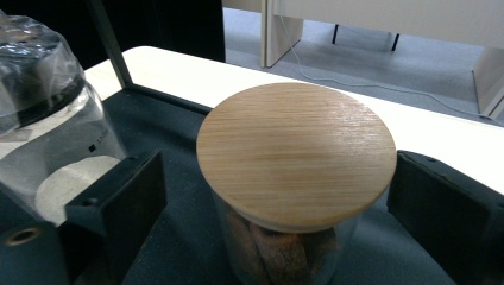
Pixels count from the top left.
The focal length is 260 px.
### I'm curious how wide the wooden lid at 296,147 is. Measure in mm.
63 millimetres.

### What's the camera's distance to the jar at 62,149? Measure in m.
0.113 metres.

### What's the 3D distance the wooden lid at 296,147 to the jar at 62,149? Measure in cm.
10.2 centimetres.

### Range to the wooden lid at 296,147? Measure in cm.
8.6 centimetres.

